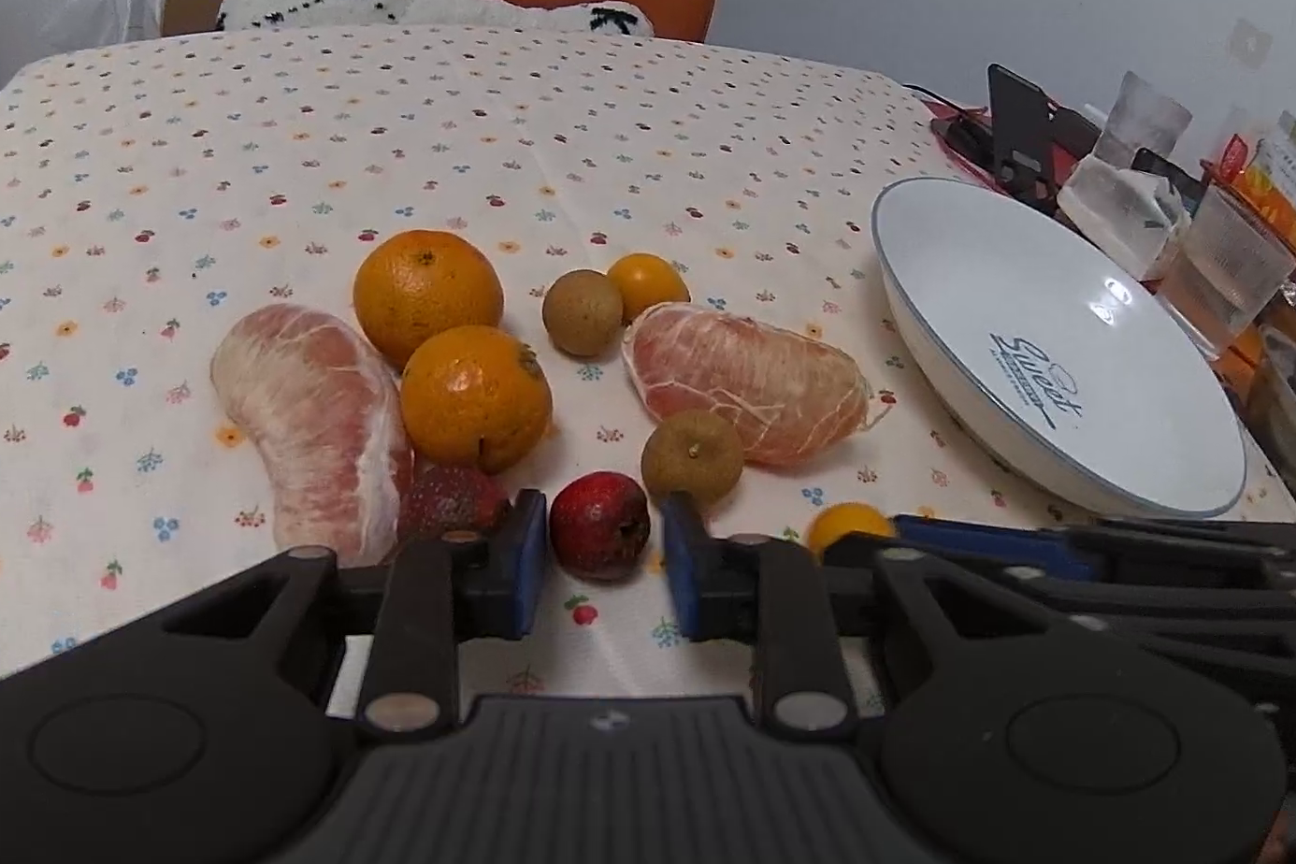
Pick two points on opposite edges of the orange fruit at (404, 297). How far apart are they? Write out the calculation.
True size ≈ 4.0 cm
Opposite edges: (358, 318), (488, 261)
Size in pixels = √((488 − 358)² + (318 − 261)²) = 142 px
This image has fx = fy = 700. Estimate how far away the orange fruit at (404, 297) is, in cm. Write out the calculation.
Distance from the camera = focal length × true size / size in pixels = 700 × 4.0 / 142 = 19.7 cm
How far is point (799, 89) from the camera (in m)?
0.484
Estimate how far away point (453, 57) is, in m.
0.395
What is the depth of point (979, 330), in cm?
27.9
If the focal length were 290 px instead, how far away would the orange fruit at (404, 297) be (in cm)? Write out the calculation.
Distance from the camera = focal length × true size / size in pixels = 290 × 4.0 / 142 = 8.2 cm
